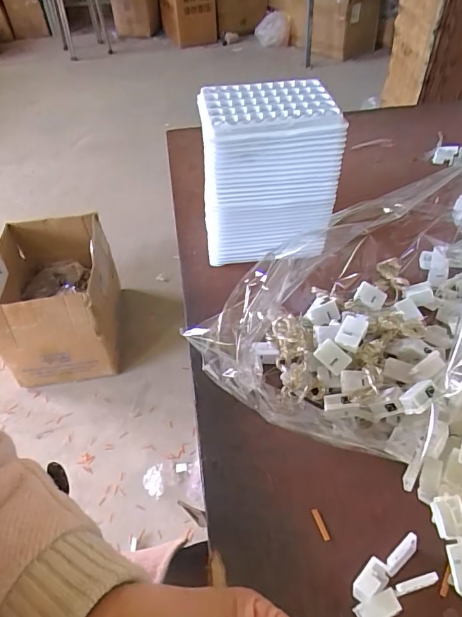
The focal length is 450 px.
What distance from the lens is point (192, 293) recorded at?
503mm

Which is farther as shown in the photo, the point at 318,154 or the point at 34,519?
the point at 318,154

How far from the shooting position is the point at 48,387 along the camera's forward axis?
1.250 m

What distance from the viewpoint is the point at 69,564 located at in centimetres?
24.1

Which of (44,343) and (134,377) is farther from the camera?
(134,377)

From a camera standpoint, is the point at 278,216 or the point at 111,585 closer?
the point at 111,585

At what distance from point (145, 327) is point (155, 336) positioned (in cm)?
4.6

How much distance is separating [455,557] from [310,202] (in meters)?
0.324

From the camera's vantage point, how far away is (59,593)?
8.95 inches

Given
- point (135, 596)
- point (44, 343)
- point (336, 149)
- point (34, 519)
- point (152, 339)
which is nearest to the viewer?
point (135, 596)

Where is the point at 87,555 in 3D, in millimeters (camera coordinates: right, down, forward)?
(-79, 137, 247)

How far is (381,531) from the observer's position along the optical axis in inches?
12.35

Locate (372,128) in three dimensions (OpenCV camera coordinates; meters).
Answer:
(0.236, -0.301, 0.745)

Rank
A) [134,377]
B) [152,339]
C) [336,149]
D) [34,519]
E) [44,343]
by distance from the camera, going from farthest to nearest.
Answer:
[152,339]
[134,377]
[44,343]
[336,149]
[34,519]

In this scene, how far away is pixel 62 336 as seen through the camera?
3.689ft

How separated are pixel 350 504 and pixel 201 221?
0.357m

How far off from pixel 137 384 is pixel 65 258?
46.5cm

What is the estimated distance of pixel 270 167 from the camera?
423 mm

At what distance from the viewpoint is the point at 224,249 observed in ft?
1.623

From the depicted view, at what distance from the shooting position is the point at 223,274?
1.648ft

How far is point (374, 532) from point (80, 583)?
199 millimetres

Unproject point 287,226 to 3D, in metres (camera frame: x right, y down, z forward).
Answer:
(0.061, -0.088, 0.479)

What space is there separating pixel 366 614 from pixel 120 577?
0.500 feet
